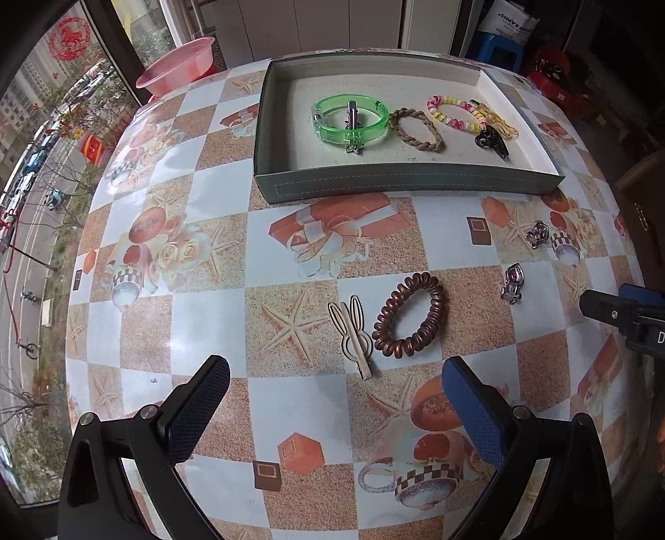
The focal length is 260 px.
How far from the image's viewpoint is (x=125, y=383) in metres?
0.156

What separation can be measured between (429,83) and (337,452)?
1.325 feet

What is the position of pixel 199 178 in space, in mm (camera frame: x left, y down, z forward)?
(133, -103, 210)

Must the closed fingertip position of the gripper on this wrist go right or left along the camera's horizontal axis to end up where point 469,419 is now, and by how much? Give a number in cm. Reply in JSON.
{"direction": "right", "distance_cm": 5.1}

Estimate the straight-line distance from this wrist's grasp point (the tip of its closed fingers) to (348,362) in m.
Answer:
0.035

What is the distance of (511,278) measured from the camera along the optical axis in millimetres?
165

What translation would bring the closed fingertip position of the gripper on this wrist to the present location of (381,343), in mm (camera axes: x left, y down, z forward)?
(-28, 1, 19)

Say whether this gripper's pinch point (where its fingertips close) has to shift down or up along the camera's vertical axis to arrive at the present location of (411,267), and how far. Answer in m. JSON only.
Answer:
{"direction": "up", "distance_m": 0.047}

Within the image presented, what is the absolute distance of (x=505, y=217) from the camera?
0.614ft

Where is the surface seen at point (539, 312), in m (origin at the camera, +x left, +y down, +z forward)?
(-0.169, 0.024, 0.162)

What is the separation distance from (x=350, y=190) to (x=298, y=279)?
0.079 metres

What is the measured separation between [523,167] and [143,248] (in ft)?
1.294

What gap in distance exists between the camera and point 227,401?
0.507 feet

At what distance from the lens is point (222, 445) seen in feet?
0.474

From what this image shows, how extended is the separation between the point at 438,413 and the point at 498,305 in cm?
9.2

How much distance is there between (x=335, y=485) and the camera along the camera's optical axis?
0.135 metres

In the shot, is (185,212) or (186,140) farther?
(186,140)

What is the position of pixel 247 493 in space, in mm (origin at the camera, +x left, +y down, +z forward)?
(65, 153, 133)

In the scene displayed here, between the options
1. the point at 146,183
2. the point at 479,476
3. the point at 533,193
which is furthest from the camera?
the point at 146,183

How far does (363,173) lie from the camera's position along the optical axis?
0.553 feet

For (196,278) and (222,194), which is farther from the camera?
(222,194)

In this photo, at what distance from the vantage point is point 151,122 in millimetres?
248

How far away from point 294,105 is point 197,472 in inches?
14.06

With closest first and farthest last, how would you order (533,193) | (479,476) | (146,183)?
(479,476) < (533,193) < (146,183)

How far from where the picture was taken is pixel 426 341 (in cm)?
14.2

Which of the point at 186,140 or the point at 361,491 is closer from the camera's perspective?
the point at 361,491

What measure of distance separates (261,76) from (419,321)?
1.176ft
